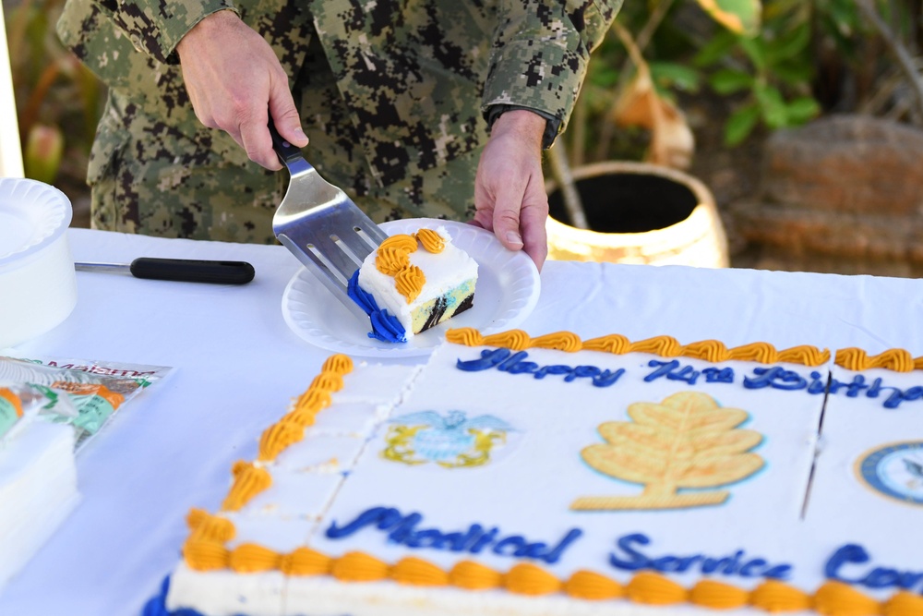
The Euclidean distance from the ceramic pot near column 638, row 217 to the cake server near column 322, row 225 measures 96 centimetres.
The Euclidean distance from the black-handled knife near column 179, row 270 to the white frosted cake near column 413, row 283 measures 26 centimetres.
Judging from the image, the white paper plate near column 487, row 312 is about 21 centimetres long.
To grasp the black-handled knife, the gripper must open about 2 centimetres.
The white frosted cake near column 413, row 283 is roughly 8 centimetres across.
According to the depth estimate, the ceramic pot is 219 centimetres from the camera.
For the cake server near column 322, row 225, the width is 7 centimetres.
